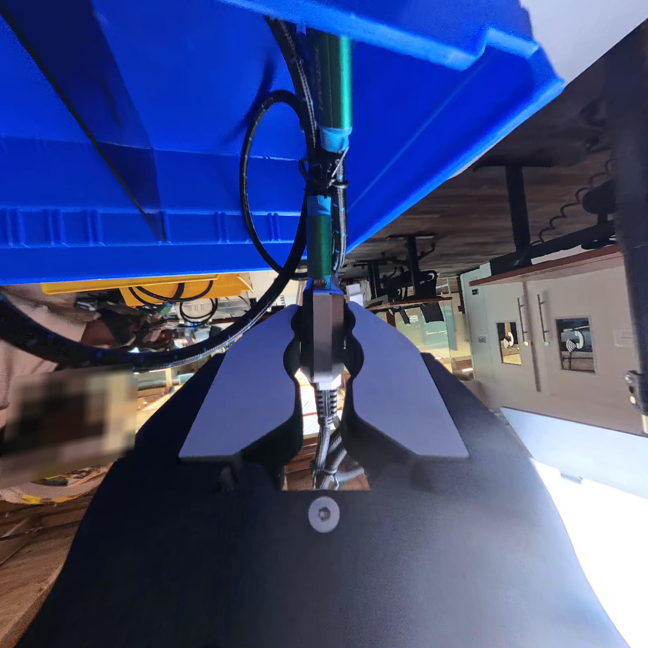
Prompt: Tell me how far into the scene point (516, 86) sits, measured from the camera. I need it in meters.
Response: About 0.086 m.

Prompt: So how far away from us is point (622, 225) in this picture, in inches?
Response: About 9.5 in.

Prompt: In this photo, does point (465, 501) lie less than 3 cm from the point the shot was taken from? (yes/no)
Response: No.

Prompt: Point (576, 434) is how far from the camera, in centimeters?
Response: About 22.8 cm.

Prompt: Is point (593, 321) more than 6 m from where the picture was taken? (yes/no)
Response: No.

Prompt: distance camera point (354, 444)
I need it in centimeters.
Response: About 7.3 cm.

